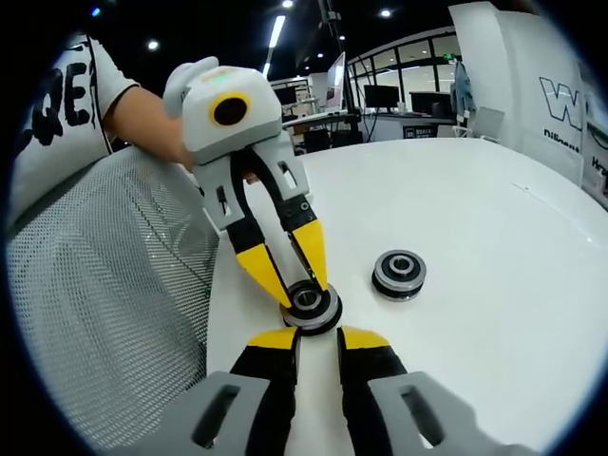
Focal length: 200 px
Subtracting the depth of pixel (384, 352) from that of the wheel @ (310, 304) gives 5.5 cm.
Comparing pixel (214, 280) and pixel (193, 340), the more distant object is pixel (214, 280).
Pixel (326, 234) sits 22.6 cm from the camera.
When pixel (194, 144) and pixel (281, 83) are compared by camera distance, the farther is pixel (281, 83).
The distance from the camera to pixel (338, 312) is 13.2 cm.
The segment joining the wheel @ (310, 304) and pixel (384, 352) has a length of 6.5 cm.
Pixel (281, 83) and pixel (194, 144) sit about 518.2 cm from each other.
